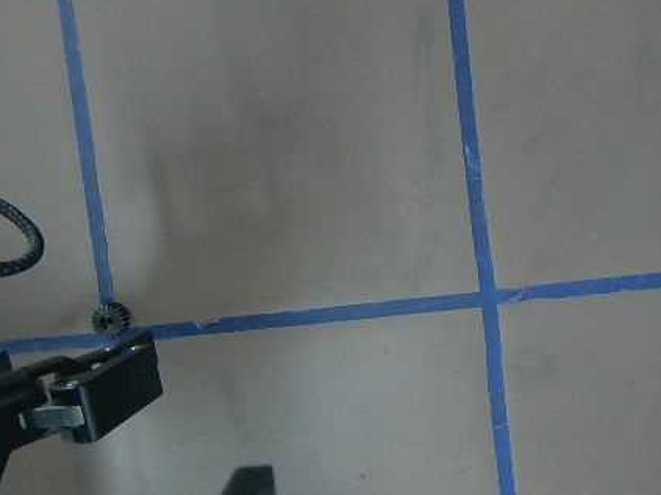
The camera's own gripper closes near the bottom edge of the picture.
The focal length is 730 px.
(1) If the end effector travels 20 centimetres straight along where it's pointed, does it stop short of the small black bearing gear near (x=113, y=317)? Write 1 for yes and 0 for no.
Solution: 1
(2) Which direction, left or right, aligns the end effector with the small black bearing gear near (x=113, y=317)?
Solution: left
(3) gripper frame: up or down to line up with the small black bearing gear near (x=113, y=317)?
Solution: down
